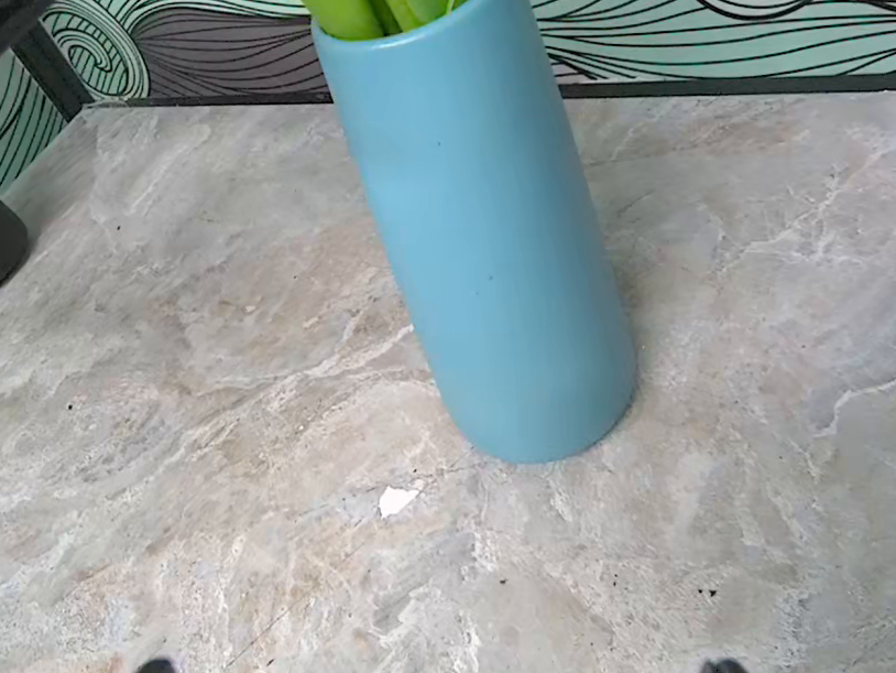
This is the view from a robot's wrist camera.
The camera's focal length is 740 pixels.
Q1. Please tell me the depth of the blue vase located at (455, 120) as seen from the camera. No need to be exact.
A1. The camera is 10 in from the blue vase located at (455, 120).

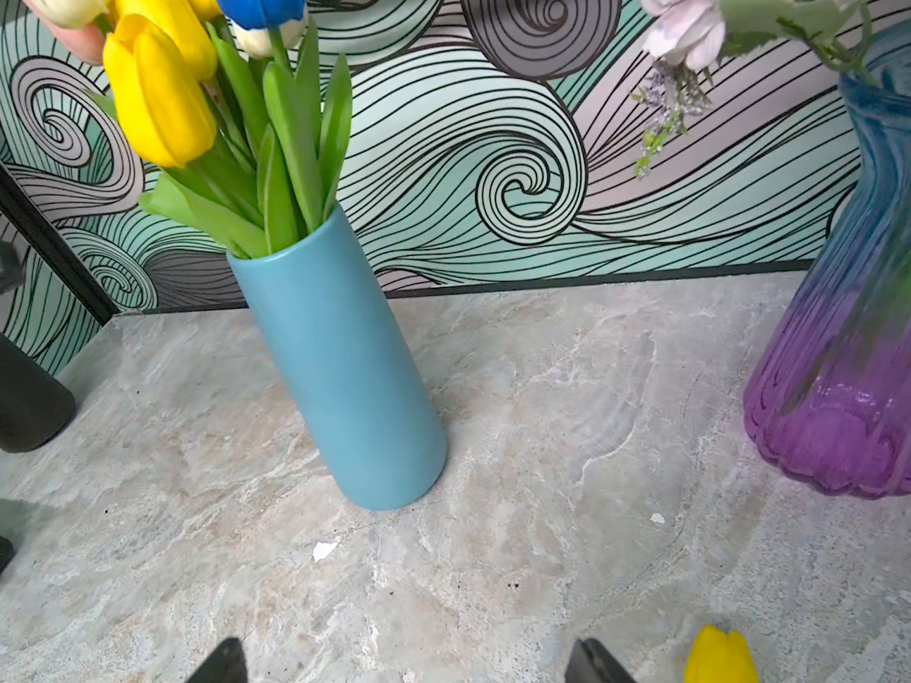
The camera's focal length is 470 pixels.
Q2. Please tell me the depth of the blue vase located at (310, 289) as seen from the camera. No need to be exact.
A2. The camera is 10 in from the blue vase located at (310, 289).

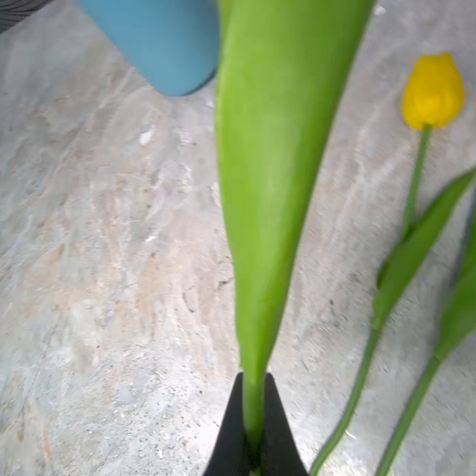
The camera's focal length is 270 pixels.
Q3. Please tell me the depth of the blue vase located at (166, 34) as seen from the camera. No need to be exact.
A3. The camera is 9 in from the blue vase located at (166, 34).

